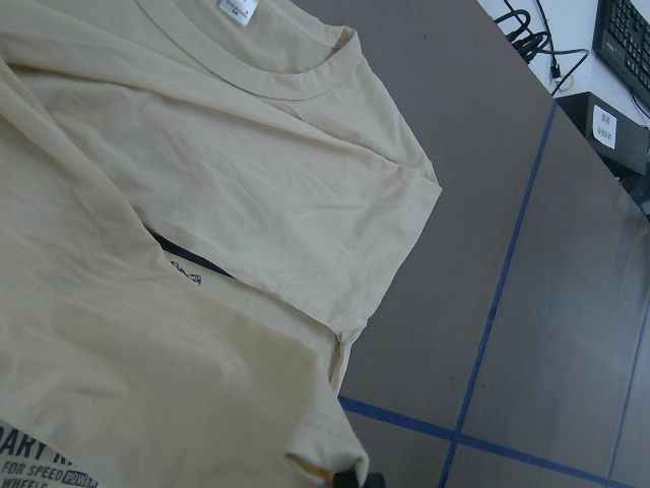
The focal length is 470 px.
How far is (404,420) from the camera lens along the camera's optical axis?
423mm

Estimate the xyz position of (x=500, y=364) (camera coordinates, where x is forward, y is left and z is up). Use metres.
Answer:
(0.509, -0.188, -0.127)

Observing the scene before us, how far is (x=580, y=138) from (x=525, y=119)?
0.130 meters

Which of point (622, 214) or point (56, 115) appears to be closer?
point (56, 115)

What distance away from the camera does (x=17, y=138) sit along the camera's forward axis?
0.784 ft

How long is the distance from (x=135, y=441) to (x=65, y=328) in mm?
71

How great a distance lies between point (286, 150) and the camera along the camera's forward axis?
337 mm

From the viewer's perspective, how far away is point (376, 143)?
387 millimetres

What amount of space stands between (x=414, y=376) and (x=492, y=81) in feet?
0.996

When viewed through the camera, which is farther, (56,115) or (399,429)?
(399,429)

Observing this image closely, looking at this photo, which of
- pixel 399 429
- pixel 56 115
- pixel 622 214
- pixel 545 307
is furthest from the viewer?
pixel 622 214

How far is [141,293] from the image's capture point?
27.7 cm

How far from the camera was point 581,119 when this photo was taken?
69.1cm

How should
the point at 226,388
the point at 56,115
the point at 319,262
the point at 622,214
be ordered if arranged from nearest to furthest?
the point at 226,388, the point at 56,115, the point at 319,262, the point at 622,214

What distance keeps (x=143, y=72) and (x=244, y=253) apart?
12.5cm

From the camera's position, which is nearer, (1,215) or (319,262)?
(1,215)

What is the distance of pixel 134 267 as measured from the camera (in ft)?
0.907

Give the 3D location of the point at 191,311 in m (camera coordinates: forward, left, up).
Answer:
(0.271, 0.077, -0.037)

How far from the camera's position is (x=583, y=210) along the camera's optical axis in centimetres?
61.1

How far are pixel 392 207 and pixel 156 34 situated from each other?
21.5cm

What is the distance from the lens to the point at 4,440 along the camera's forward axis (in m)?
0.240

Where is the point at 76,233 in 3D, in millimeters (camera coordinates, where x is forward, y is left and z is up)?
(257, 135, 7)

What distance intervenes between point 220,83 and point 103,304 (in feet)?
0.501
